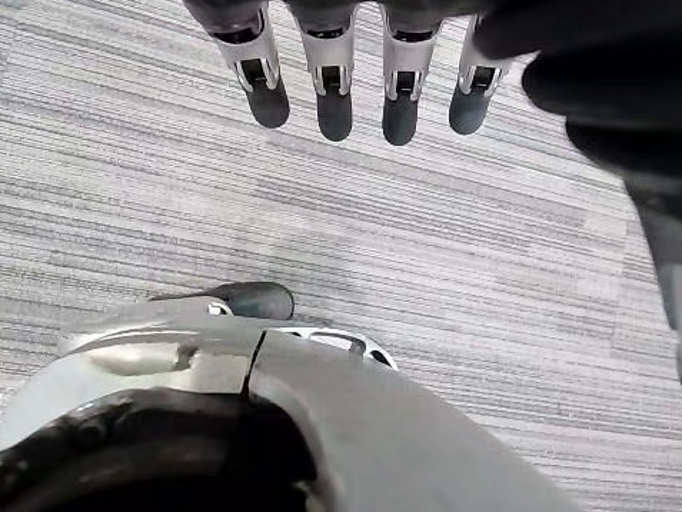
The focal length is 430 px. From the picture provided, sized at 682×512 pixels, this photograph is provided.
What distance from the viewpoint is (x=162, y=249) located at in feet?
1.881

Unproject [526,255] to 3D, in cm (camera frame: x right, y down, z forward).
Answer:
(29.4, -0.1, 66.1)

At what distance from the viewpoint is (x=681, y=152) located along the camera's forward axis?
0.059 m

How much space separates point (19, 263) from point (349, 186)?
40.6 cm

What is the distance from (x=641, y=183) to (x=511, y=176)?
63.7cm

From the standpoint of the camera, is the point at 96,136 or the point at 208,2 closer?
the point at 208,2

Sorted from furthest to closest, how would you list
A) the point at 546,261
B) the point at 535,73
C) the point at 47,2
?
the point at 546,261 > the point at 47,2 > the point at 535,73

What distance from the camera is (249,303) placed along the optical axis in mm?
541

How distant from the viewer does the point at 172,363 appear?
0.166m

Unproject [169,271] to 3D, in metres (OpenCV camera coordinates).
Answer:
(-0.213, 0.018, 0.575)

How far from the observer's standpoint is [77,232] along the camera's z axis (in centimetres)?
56.0

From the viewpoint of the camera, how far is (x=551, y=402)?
0.668 m

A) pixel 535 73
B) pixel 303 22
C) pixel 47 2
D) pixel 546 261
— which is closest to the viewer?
pixel 535 73

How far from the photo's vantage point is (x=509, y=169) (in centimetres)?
65.5

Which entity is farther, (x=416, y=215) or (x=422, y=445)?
(x=416, y=215)

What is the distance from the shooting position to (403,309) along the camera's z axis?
2.059ft

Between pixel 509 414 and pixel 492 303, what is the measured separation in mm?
171

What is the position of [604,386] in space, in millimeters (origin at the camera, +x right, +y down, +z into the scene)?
(433, 215, 687)

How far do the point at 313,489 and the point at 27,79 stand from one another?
63.5 centimetres

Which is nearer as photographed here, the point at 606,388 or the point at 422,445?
the point at 422,445

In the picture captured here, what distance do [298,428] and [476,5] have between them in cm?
11.3

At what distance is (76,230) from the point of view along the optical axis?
0.560 metres

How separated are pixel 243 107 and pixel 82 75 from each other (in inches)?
7.51
